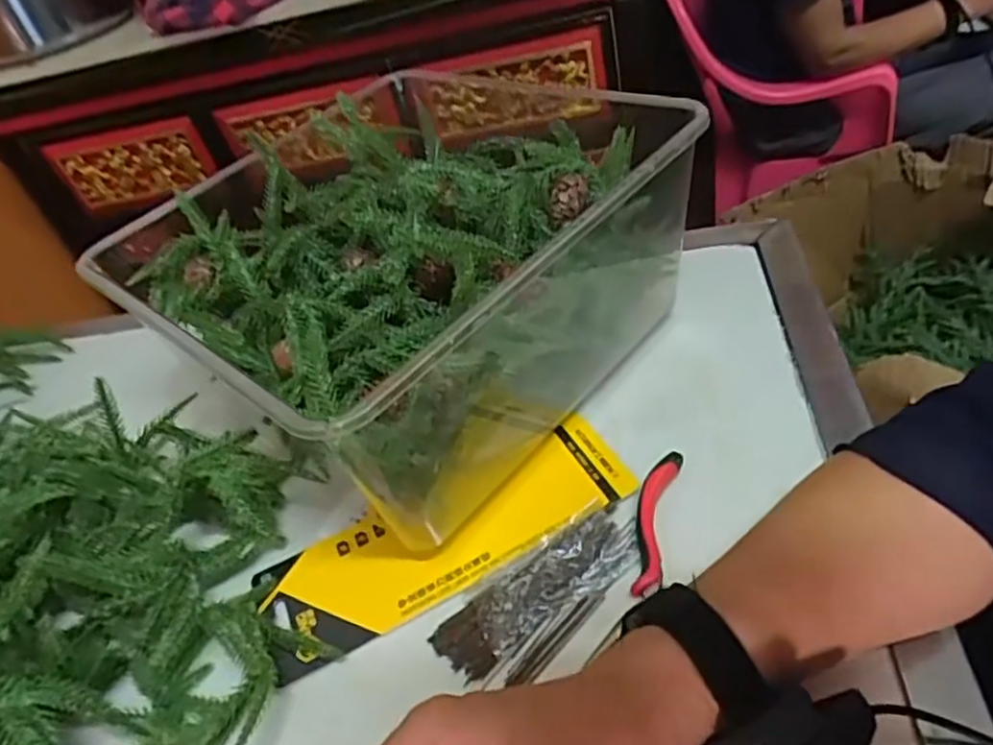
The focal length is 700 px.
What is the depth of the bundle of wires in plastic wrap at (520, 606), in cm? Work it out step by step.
Endpoints: (440, 657), (634, 507)
Physical span ≈ 12.7 cm
Span in pixels = √((634 - 440)² + (657 - 507)²) = 245 px
Distance = focal length · physical span / span in pixels = 700 · 12.7 / 245 = 36.3 cm
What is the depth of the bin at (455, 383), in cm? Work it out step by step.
Endpoints: (692, 99), (339, 464)
Physical span ≈ 33.6 cm
Span in pixels = √((692 - 339)² + (464 - 99)²) = 508 px
Distance = focal length · physical span / span in pixels = 700 · 33.6 / 508 = 46.3 cm
